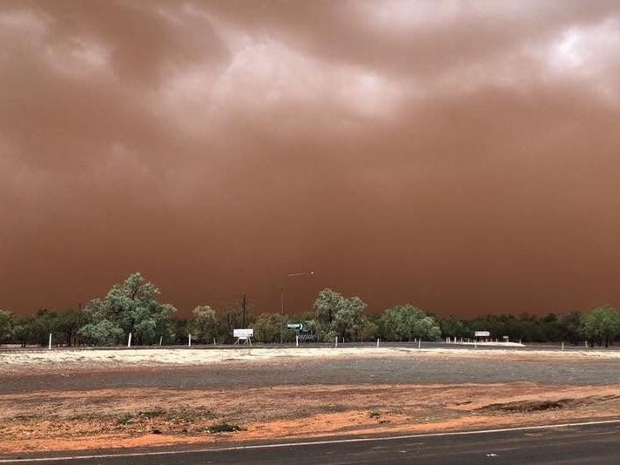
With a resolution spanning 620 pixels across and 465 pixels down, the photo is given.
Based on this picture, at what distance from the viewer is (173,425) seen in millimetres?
24125

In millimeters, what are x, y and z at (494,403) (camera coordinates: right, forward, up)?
(8363, 28859, -7770)

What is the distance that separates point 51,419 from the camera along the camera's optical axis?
2642 centimetres

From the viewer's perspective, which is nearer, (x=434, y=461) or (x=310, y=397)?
(x=434, y=461)

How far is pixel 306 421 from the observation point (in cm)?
2478

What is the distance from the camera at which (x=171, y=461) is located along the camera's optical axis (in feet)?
51.2

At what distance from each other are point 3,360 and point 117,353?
12123 millimetres

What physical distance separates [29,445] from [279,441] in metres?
7.68

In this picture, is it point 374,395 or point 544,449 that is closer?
point 544,449

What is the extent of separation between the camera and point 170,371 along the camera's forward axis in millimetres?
50469

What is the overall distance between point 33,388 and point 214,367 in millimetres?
19303

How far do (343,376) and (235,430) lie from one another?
80.4 feet

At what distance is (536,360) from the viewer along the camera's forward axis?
70812 mm

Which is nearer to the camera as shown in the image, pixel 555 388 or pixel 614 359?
pixel 555 388

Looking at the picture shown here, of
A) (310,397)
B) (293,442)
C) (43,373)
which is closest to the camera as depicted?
(293,442)

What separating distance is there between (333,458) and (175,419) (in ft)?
39.2

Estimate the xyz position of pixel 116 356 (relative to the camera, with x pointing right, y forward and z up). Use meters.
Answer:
(-18.23, 59.81, -11.68)

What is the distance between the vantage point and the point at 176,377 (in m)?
45.3

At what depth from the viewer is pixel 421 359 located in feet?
226

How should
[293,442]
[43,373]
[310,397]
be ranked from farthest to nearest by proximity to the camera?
[43,373]
[310,397]
[293,442]

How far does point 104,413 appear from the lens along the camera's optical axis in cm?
2814

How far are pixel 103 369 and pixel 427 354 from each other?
40.7 m

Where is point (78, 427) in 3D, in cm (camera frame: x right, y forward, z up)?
(-873, 2398, -738)
